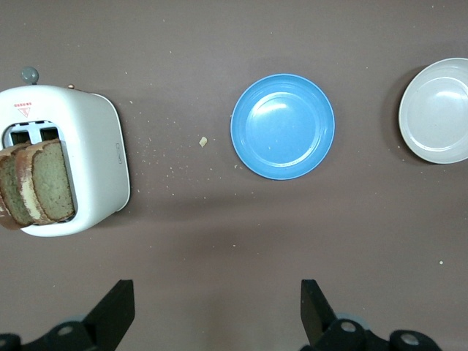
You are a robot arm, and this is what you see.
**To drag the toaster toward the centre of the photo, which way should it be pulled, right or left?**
right

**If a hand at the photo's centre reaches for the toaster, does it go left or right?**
left

